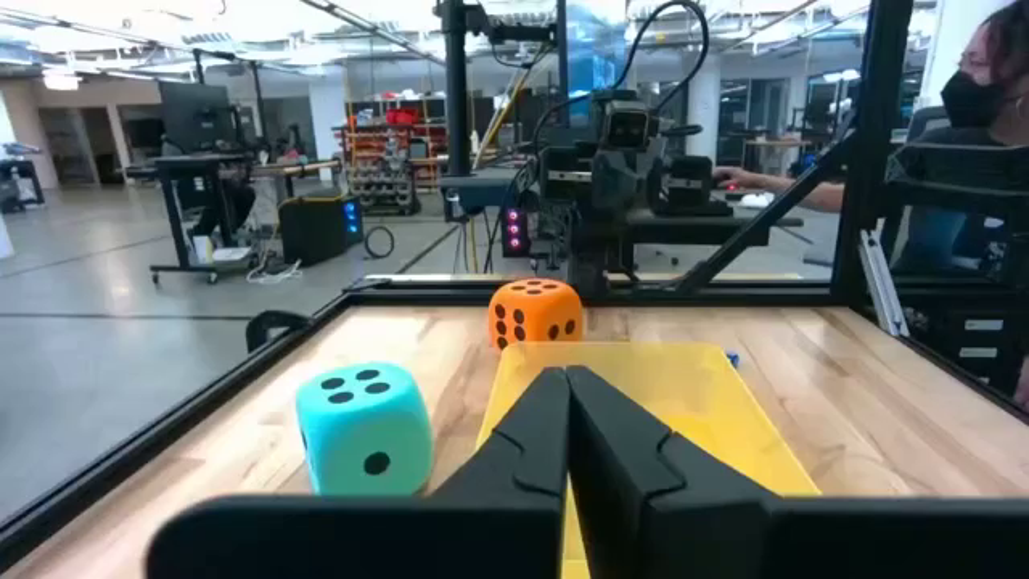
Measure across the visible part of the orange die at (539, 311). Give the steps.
Real size: about 10.4 cm
Endpoints: (489, 316), (581, 307)
Size in the image = sqrt((581 - 489)^2 + (316 - 307)^2) = 92 px
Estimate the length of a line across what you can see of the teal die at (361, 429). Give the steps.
Real size: about 8.5 cm
Endpoints: (301, 429), (430, 429)
Size in the image = 430 - 301 = 129 px
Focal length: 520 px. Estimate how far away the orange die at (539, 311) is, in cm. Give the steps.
Distance = focal length * real size / size in the image = 520 * 10.4 / 92 = 58.8 cm
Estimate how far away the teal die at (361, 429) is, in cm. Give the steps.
Distance = focal length * real size / size in the image = 520 * 8.5 / 129 = 34.3 cm
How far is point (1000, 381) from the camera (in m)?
0.72
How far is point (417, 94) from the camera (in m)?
5.39
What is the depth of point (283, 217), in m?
4.47
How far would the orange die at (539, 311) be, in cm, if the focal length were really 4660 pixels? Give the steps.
Distance = focal length * real size / size in the image = 4660 * 10.4 / 92 = 526.8 cm
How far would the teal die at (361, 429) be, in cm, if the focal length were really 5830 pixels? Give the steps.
Distance = focal length * real size / size in the image = 5830 * 8.5 / 129 = 384.1 cm
